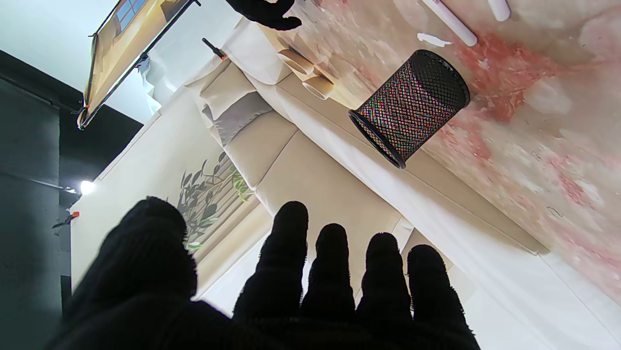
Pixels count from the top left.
How far back from the lens is point (569, 43)?
=> 5.7 in
Okay, point (407, 20) versus point (62, 135): which one's closer to the camera?
=> point (407, 20)
So how much further back is point (554, 316) than point (490, 134), then?
=> 3.6 in
Between point (168, 145) and point (482, 96), what's closest to the camera?
=> point (482, 96)
Distance, point (569, 43) to point (554, 316)?
=> 17.1 in
I want to know how far point (62, 135) is from point (407, 20).
=> 175.5 in
